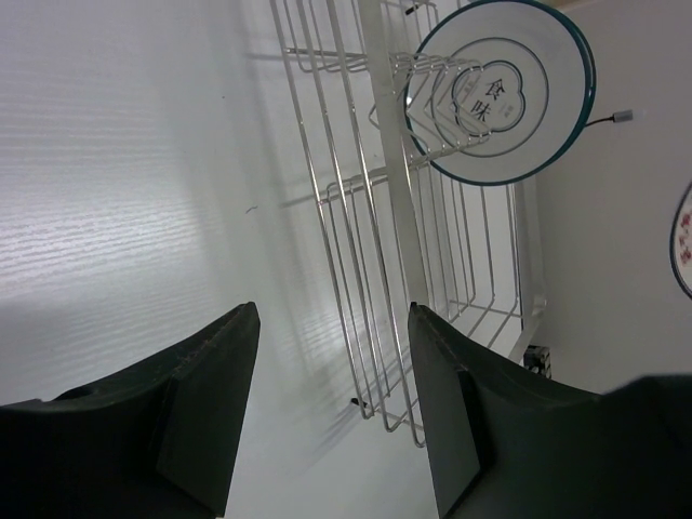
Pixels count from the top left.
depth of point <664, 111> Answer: roughly 83.4 cm
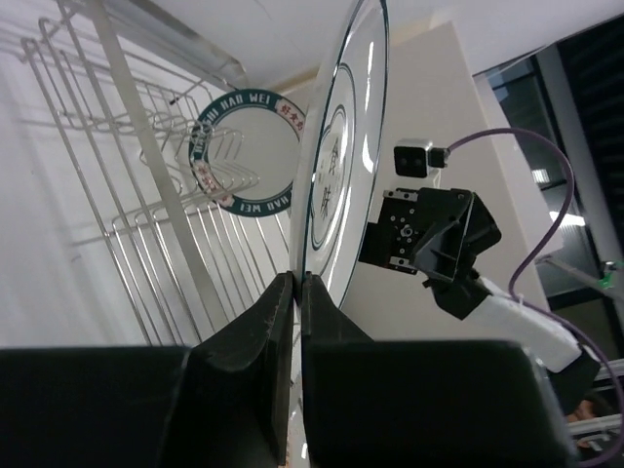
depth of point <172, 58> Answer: roughly 59.0 cm
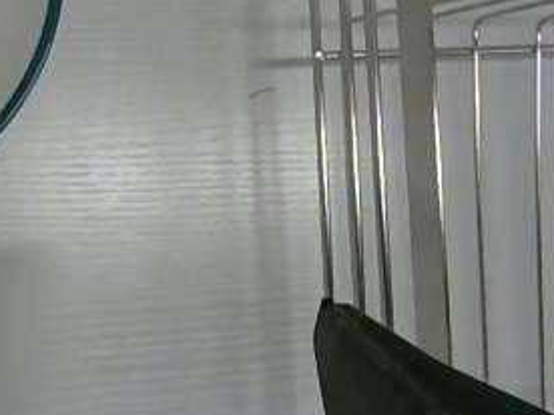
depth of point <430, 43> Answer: roughly 21.9 cm
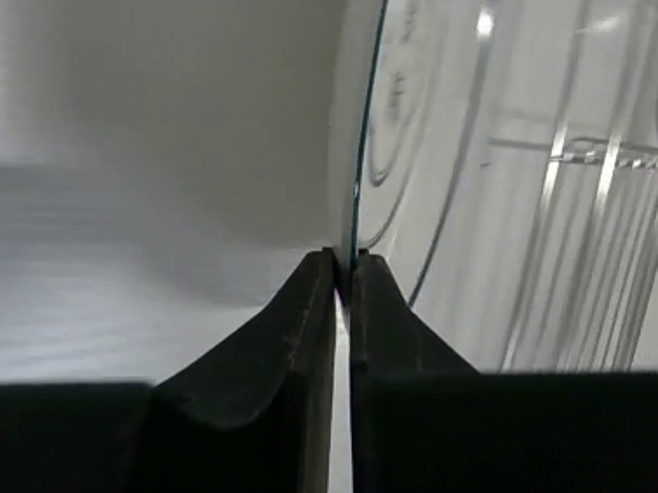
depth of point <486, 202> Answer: roughly 32.3 cm
